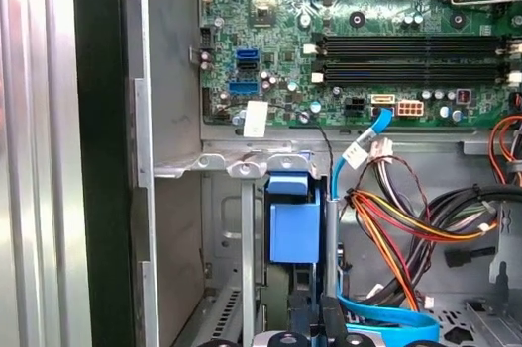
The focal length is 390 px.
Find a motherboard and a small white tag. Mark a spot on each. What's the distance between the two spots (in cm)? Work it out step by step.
Motherboard: at (370, 19), depth ≈ 29.8 cm
Small white tag: at (257, 118), depth ≈ 25.1 cm
Gap across the image ≈ 11.6 cm
Depth gap = 29.8 − 25.1 = 4.7 cm
Total distance = √(gap across the image² + depth gap²) = √(11.6² + 4.7²) = 12.5 cm
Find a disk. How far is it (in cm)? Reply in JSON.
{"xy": [293, 221], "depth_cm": 17.2}
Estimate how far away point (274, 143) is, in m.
0.321
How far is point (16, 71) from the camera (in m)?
0.336
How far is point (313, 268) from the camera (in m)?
0.179
